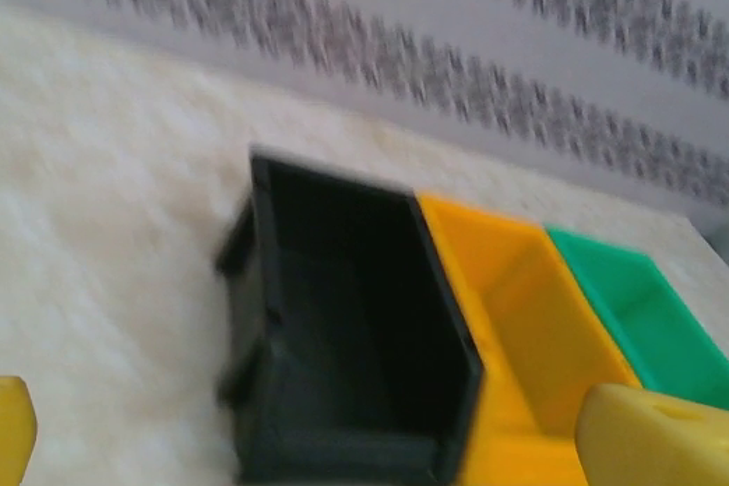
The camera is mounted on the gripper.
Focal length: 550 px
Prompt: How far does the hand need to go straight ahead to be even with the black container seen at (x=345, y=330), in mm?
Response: Estimated 226 millimetres.

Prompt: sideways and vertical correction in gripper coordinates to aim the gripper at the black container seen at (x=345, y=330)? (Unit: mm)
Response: Move the gripper 27 millimetres to the right and 163 millimetres down.

